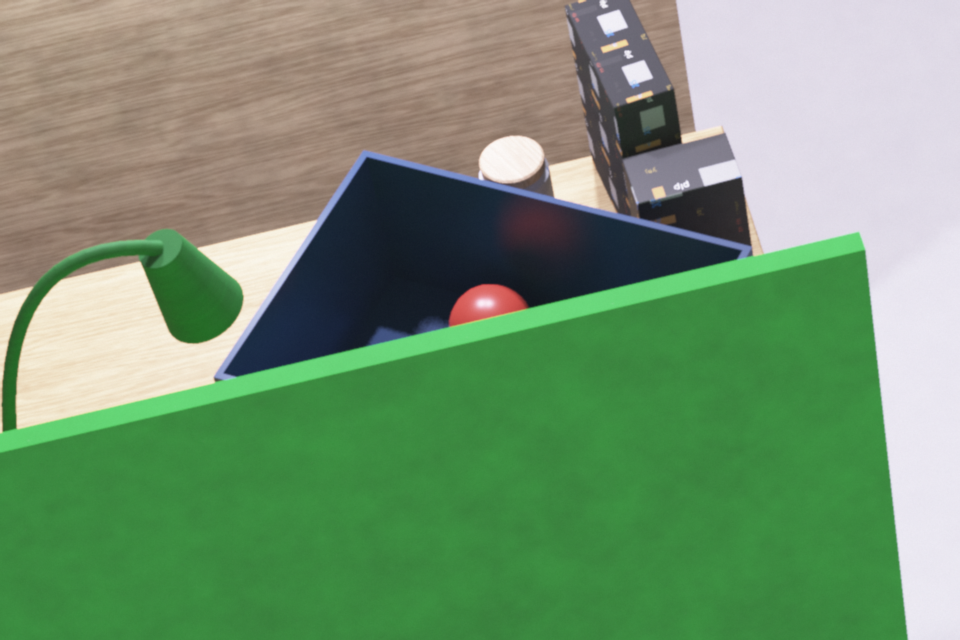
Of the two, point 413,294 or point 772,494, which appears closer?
point 772,494

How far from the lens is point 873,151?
4925 millimetres

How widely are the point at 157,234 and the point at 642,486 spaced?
46.4cm

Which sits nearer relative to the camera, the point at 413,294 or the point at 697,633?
the point at 697,633

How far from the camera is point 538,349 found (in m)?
3.056

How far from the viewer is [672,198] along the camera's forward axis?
3.633m

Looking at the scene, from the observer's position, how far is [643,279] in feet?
12.008

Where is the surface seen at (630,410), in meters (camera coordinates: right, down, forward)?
(0.119, 0.072, 3.125)

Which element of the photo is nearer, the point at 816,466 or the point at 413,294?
the point at 816,466

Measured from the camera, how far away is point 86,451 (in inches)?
119.96

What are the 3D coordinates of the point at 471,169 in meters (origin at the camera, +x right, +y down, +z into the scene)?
(-0.009, -0.166, 4.363)

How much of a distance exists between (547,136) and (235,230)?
360mm

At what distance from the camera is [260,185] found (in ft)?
14.185

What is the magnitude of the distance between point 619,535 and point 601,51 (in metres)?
0.635

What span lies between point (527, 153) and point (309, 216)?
651 millimetres

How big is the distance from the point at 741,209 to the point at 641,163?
0.335 feet

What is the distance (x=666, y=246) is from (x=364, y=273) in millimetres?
326

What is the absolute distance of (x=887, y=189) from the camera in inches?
192.01

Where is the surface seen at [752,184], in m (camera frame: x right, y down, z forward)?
(0.339, -0.169, 4.917)

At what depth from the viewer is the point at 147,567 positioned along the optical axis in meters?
3.156

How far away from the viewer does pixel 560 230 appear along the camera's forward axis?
3.663m
